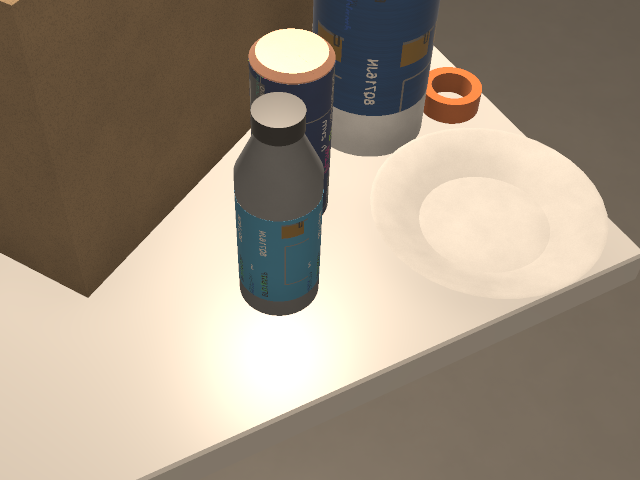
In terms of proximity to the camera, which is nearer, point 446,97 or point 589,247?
point 589,247

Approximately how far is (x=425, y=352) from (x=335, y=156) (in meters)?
0.185

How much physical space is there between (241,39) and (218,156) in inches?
3.54

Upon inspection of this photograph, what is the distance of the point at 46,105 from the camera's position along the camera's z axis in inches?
18.41

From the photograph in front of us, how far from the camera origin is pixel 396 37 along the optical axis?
0.600m

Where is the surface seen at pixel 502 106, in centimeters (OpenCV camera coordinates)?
(34.5, -25.2, 169.3)

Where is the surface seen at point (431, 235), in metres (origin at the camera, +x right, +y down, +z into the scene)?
(0.077, -0.003, 0.621)

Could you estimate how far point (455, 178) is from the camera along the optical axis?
660mm

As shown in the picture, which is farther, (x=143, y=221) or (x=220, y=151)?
(x=220, y=151)

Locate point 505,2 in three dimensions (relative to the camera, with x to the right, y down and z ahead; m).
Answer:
(0.399, -0.510, 1.927)

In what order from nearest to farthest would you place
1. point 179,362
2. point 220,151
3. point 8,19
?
point 8,19, point 179,362, point 220,151

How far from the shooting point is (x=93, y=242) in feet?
1.838

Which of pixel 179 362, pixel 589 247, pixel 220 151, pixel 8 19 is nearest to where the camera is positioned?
pixel 8 19

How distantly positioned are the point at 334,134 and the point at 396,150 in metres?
0.051

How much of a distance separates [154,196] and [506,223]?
24.5cm

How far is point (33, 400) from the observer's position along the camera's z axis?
529 millimetres

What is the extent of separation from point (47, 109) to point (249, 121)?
238 mm

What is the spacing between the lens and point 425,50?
627 mm

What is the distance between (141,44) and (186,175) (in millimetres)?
131

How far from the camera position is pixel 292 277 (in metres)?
0.549

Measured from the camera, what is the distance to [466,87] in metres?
0.721

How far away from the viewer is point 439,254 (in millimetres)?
610

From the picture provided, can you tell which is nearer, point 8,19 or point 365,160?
point 8,19
